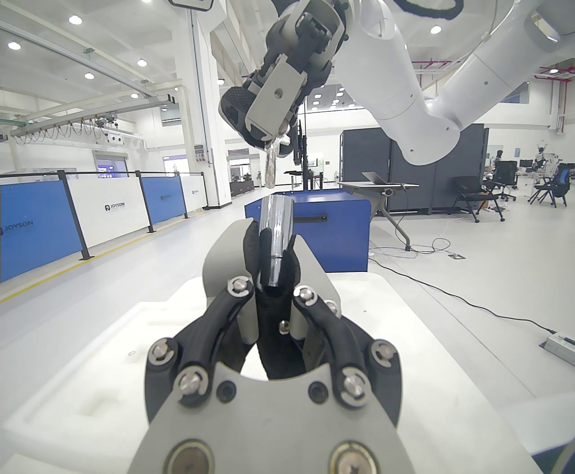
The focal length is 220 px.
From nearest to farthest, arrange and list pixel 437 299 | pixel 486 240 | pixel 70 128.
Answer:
1. pixel 437 299
2. pixel 486 240
3. pixel 70 128

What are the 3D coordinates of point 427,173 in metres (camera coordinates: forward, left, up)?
(3.761, -2.742, 1.223)

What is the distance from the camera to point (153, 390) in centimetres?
6.3

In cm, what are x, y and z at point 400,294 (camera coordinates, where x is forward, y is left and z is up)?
(161.3, -95.6, -40.6)

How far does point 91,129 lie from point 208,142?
3.470m

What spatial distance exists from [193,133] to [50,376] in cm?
618.5

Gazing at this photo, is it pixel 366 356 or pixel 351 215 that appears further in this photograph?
pixel 351 215

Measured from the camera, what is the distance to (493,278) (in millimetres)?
1675

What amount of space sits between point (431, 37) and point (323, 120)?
3.237m

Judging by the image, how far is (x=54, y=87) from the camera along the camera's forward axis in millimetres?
4956

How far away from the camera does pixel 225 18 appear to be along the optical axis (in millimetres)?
4230

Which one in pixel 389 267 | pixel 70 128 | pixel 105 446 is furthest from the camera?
pixel 70 128

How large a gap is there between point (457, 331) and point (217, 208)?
6.037 m

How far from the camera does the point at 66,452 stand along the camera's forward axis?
190mm

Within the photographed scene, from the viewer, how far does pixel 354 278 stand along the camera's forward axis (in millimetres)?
627

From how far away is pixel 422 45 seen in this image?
5.160 metres

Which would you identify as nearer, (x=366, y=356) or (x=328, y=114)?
(x=366, y=356)

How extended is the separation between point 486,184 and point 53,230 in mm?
7491

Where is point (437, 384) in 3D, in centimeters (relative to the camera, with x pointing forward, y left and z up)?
(28.9, -23.1, -20.4)

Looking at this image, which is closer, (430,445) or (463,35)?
(430,445)

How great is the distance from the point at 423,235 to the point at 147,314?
3329 millimetres

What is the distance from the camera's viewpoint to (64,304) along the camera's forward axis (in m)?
1.724

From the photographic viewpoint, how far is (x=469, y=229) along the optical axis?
2956 mm
